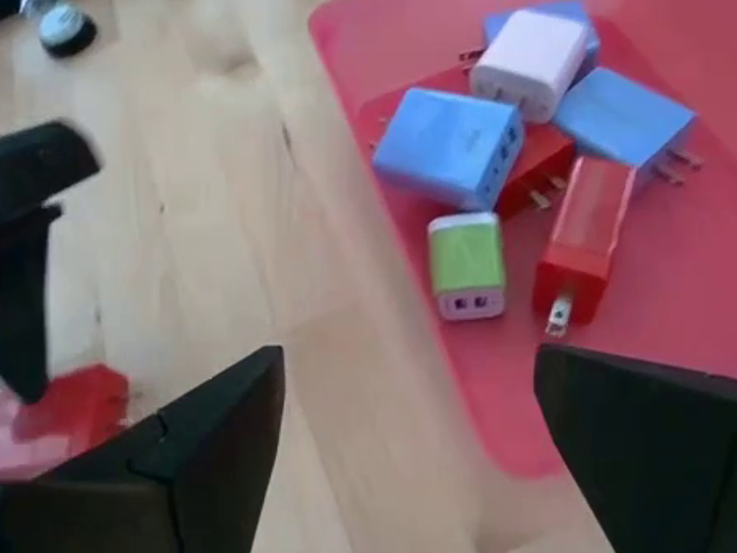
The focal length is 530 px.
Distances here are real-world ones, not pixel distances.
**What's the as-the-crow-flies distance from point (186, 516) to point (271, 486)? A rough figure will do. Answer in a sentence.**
A straight line from point (186, 516) to point (271, 486) would be 0.19 m long.

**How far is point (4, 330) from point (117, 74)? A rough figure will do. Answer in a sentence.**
The actual distance between point (4, 330) and point (117, 74) is close to 0.28 m.

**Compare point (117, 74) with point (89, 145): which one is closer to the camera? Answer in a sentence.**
Comparing point (117, 74) and point (89, 145), the smaller distance from the camera belongs to point (89, 145).

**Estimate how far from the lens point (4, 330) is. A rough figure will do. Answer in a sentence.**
Point (4, 330) has a depth from the camera of 0.20 m.

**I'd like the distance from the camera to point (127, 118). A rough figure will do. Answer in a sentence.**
Point (127, 118) has a depth from the camera of 0.38 m.

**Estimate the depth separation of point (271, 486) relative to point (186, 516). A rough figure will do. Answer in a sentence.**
Along the optical axis, point (271, 486) is offset behind point (186, 516) by 0.17 m.

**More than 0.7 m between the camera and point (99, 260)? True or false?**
False.

